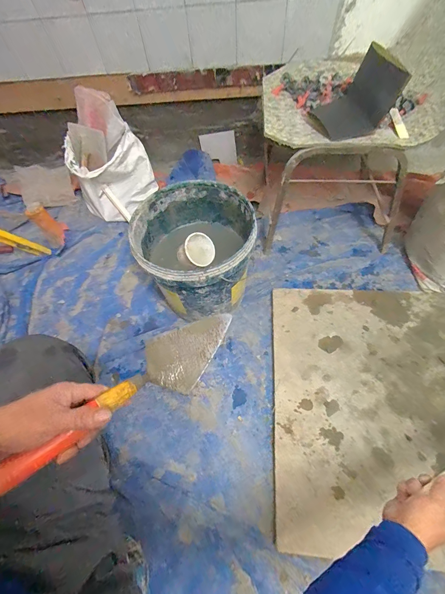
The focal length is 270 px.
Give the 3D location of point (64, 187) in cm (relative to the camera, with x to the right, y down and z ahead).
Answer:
(-70.0, -48.5, 120.9)

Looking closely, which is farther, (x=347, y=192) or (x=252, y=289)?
(x=347, y=192)

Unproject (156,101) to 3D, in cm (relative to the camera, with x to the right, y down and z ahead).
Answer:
(-25.1, -74.4, 103.7)

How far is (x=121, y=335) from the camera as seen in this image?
2.827ft

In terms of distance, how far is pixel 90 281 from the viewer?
983 mm

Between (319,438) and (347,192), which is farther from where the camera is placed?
(347,192)

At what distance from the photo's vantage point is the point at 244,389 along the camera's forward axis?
0.765m

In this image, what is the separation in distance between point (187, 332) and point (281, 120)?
636 millimetres

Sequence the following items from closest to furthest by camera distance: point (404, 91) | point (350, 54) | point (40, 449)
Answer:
point (40, 449) → point (404, 91) → point (350, 54)

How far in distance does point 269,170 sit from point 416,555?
3.663 feet

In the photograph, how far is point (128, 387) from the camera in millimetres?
373

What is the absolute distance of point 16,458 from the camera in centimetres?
30.2

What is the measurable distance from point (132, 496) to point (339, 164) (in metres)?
1.252

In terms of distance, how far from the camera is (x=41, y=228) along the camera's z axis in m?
1.019

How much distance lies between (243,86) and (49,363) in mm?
1114

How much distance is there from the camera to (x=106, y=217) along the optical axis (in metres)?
1.114

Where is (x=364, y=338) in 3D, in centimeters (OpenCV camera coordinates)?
(41.1, 12.1, 78.6)

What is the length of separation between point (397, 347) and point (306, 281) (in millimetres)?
325

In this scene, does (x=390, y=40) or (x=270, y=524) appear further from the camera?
(x=390, y=40)

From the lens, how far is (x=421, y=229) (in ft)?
2.740

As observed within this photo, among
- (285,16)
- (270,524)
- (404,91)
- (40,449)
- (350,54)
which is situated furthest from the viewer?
(350,54)

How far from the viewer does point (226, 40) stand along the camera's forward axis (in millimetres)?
896

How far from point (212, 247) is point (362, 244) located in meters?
0.587
